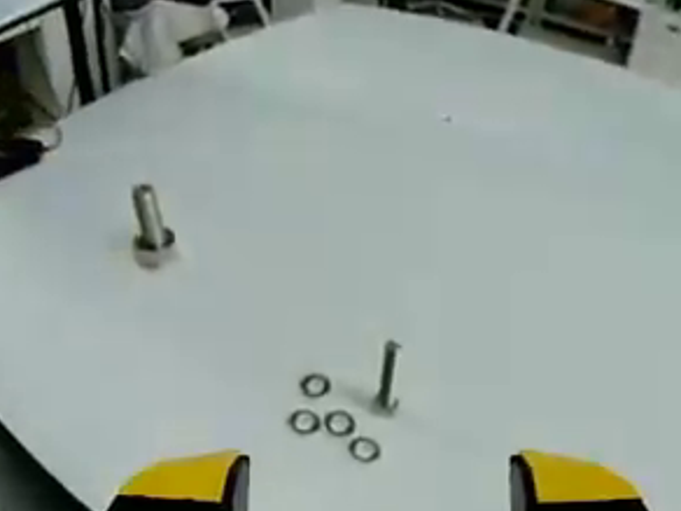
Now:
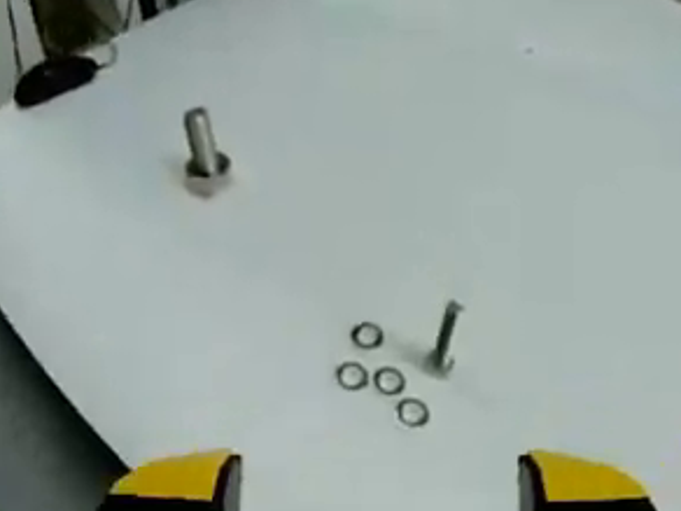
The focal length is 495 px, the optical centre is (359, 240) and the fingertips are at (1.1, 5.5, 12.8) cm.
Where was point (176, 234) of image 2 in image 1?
[127, 304]
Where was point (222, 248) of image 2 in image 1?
[171, 315]
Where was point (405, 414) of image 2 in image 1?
[358, 451]
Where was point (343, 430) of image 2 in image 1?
[301, 471]
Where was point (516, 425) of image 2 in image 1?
[465, 451]
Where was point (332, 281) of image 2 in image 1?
[277, 338]
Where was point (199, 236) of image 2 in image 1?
[149, 305]
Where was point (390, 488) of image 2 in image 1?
out of view
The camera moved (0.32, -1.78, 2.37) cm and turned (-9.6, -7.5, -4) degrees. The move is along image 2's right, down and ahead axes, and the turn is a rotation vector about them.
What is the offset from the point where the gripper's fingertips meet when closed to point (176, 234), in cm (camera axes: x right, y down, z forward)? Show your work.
Same point in image 1: (127, 304)
Lens distortion: too large to triangulate
Estimated depth ≈ 34.5 cm
Right of the camera ≈ -13.4 cm
Down from the camera ≈ -0.4 cm
Offset = (right, down, depth) − fingertips = (-13.4, -0.4, 34.5) − (1.1, 5.5, 12.8) = (-14.5, -5.9, 21.7) cm
Between the fingers? no
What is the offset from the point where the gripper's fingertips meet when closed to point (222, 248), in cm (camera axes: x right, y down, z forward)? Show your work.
Same point in image 1: (171, 315)
Lens distortion: too large to triangulate
Estimated depth ≈ 33.6 cm
Right of the camera ≈ -9.5 cm
Down from the camera ≈ 0.6 cm
Offset = (right, down, depth) − fingertips = (-9.5, 0.6, 33.6) − (1.1, 5.5, 12.8) = (-10.6, -4.9, 20.8) cm
Between the fingers? no
